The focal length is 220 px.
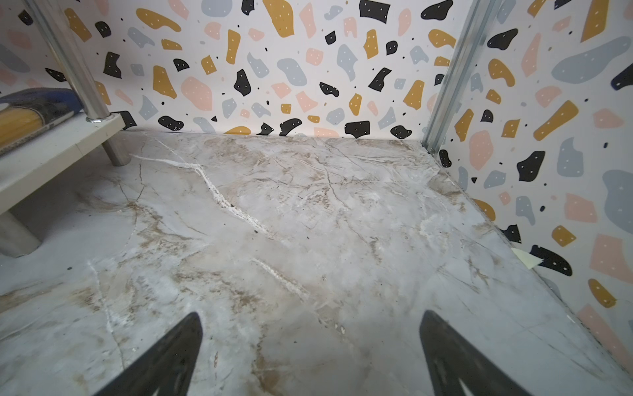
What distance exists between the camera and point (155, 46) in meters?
0.394

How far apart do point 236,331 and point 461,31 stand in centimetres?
54.5

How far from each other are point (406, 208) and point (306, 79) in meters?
0.299

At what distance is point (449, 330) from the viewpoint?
3.10 inches

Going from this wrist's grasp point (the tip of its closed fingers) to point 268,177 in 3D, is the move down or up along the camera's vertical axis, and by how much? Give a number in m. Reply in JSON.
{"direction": "up", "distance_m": 0.076}

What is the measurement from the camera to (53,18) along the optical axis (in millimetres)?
241

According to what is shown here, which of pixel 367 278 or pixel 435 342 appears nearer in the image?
pixel 435 342

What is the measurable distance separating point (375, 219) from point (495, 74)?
0.321 metres

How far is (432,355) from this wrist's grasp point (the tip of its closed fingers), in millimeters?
49

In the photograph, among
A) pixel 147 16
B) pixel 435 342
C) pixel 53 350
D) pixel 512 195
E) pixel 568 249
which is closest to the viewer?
pixel 435 342

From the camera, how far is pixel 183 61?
1.346ft

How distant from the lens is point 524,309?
0.680ft

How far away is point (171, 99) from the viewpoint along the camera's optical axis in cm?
44.7

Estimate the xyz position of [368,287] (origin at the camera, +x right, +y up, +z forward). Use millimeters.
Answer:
(54, -82, 212)

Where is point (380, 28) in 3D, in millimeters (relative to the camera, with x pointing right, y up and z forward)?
(121, 275, 392)

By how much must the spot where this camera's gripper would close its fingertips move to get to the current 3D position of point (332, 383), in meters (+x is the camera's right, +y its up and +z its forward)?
(0.015, -0.073, 0.062)

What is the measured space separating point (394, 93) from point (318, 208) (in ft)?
1.019

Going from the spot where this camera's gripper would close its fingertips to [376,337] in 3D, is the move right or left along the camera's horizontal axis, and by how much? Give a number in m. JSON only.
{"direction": "right", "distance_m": 0.053}

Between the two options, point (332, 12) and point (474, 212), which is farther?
point (332, 12)

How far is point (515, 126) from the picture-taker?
33.3 centimetres

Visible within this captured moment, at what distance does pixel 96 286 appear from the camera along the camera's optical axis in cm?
19.9

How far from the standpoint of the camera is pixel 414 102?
46.8cm

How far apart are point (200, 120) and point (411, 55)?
43.9cm

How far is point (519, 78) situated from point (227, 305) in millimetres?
474

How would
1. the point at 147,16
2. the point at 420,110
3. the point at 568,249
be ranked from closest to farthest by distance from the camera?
1. the point at 568,249
2. the point at 147,16
3. the point at 420,110

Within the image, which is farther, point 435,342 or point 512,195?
point 512,195

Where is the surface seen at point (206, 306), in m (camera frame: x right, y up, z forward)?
(-0.090, -0.090, 0.192)
